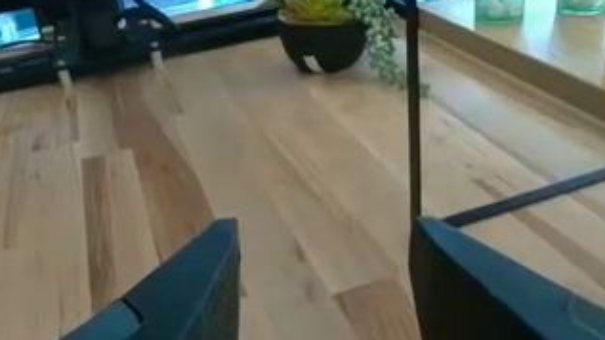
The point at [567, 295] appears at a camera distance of 7.8 cm.
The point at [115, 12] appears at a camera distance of 71.2 cm.
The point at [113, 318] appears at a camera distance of 7.0 cm.
